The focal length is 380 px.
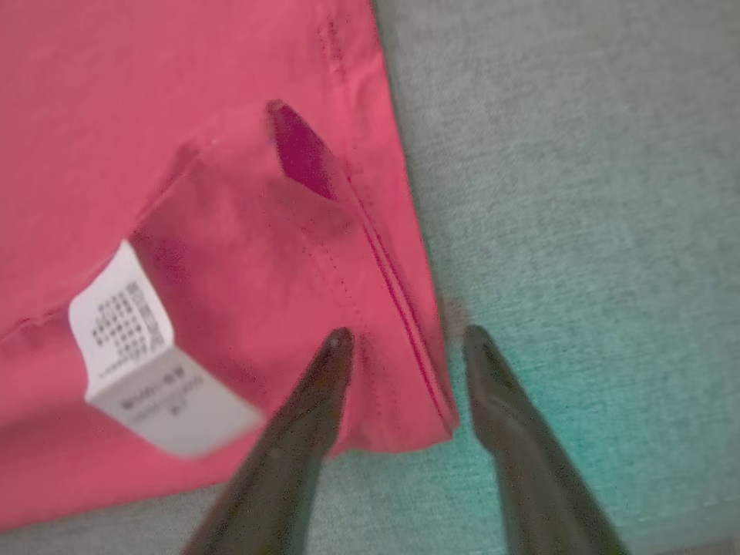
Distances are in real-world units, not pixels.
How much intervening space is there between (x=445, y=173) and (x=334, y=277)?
1.72 inches

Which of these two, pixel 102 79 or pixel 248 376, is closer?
pixel 248 376

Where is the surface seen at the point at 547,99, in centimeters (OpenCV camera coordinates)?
(4.9, -4.9, 10.4)

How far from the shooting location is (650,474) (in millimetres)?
87

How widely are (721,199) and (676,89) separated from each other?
0.032m

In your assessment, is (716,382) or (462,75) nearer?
(716,382)

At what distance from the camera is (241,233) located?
0.377 feet

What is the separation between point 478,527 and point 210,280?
105 mm

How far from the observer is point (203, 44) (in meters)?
0.134

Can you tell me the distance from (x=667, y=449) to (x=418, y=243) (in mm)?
85

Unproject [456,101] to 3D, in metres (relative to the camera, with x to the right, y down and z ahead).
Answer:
(0.025, -0.050, 0.111)

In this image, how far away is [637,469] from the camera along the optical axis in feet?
0.288

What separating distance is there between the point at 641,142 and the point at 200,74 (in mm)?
138

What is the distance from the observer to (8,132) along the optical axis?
0.498ft

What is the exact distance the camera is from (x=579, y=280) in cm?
9.6

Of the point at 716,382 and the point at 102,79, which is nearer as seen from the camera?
the point at 716,382

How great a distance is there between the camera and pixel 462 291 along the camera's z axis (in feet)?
0.337

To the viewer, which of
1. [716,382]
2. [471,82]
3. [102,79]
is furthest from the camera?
[102,79]

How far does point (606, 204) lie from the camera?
3.81 inches

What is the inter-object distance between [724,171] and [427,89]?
0.082m

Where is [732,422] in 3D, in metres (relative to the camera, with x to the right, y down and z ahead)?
(0.091, 0.036, 0.083)

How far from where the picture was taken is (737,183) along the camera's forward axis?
3.51 inches

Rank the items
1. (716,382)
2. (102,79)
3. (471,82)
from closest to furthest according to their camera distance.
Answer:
(716,382), (471,82), (102,79)
